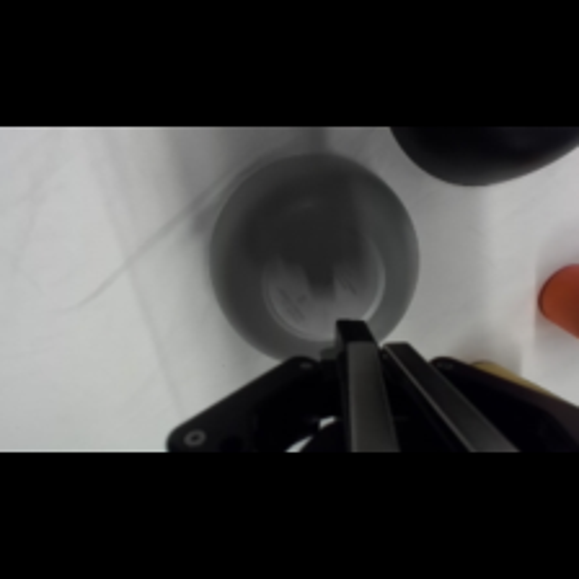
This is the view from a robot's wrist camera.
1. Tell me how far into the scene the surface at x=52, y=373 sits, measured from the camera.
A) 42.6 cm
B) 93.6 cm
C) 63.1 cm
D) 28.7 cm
D
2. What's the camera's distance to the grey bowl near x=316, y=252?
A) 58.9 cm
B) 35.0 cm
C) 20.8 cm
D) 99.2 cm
C
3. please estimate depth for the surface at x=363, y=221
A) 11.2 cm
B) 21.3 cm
B
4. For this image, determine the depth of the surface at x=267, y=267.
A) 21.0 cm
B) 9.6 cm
A
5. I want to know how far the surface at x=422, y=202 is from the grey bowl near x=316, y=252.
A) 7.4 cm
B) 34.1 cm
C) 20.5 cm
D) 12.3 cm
D
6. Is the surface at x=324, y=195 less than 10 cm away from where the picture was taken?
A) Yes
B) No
B
